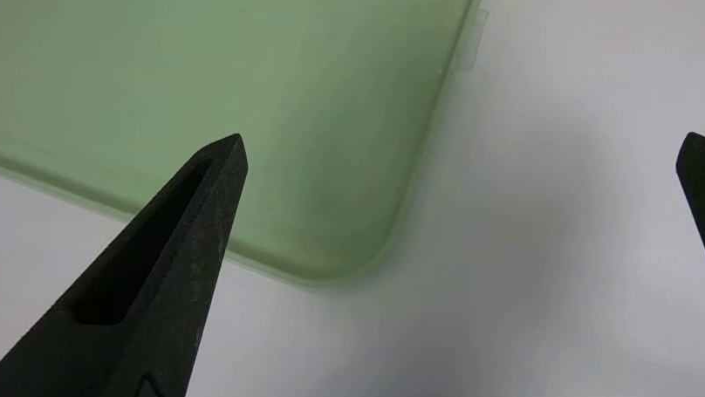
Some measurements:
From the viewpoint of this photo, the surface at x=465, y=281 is two hundred thirty millimetres away.
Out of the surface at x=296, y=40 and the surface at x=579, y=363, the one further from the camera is the surface at x=296, y=40.
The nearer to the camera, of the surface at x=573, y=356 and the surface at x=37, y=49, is the surface at x=573, y=356.
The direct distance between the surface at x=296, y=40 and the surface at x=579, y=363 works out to one hundred eighty-nine millimetres.
